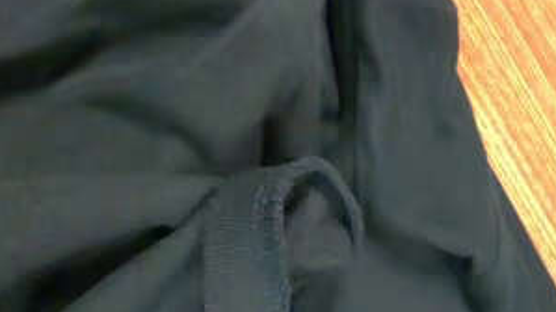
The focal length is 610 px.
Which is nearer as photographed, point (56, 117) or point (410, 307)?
point (56, 117)

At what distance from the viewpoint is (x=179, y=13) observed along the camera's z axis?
6.85 inches

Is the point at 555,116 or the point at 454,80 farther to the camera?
the point at 555,116

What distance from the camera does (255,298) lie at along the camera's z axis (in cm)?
14.7

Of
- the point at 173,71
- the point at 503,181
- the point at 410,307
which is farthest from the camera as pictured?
the point at 503,181

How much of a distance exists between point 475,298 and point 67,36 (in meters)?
0.180

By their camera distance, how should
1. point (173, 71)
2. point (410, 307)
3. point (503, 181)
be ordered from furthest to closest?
point (503, 181) > point (410, 307) > point (173, 71)

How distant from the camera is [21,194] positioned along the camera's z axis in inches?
5.84

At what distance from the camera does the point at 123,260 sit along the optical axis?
0.165m

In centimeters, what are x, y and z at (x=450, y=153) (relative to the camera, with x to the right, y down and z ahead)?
(6.6, -0.1, 23.2)

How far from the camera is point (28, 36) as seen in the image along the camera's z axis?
179 millimetres

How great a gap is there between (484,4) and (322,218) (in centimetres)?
17.0

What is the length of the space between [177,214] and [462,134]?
0.127m

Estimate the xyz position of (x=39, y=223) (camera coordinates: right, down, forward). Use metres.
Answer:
(-0.058, 0.016, 0.147)

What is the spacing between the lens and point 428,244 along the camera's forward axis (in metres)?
0.227

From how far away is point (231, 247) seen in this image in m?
0.150

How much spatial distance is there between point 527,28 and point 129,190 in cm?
22.3

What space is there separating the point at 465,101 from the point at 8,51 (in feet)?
0.527

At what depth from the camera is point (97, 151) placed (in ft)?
0.577

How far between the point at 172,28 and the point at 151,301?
7.8cm

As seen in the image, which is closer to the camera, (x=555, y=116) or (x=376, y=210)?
(x=376, y=210)

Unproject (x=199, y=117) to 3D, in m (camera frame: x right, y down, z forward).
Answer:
(-0.022, -0.011, 0.166)

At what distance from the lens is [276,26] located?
6.78 inches
